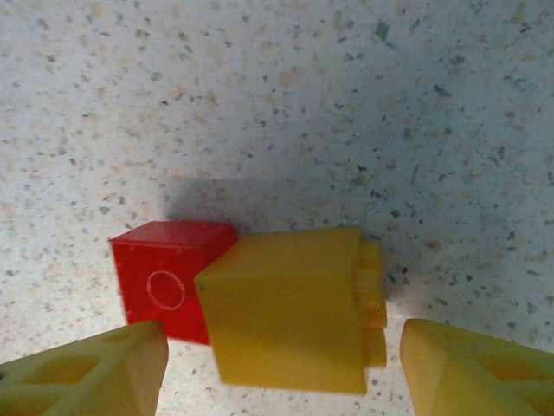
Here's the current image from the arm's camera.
Looking across the image horizontally, which side of the gripper fingers is the small red brick near (165,277) on? Left
Which horizontal direction does the small red brick near (165,277) take toward the yellow brick near (286,307) in this image, right or left? Right
Which vertical direction in the image leads the gripper away from the small red brick near (165,277)? Down
Retreating from the yellow brick near (286,307): gripper down or up in the image? Down
